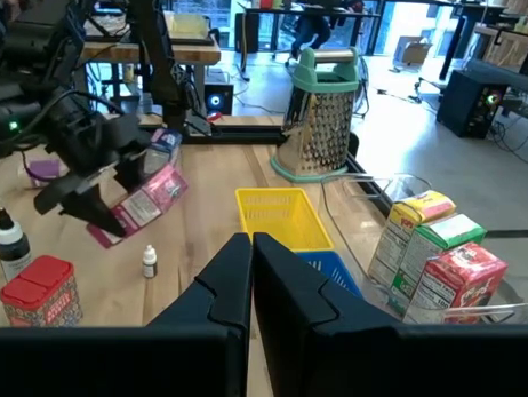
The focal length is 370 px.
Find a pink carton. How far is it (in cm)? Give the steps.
Location: (148, 203)
Edge pixels: (128, 195), (149, 222)
Size in the image = √((149 − 128)² + (222 − 195)²) = 34 px
Real size ≈ 4.1 cm
Depth = focal length × real size / size in the image = 370 × 4.1 / 34 = 44.6 cm
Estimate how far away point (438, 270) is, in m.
0.365
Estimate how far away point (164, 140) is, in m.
0.523
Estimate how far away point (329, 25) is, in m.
3.744
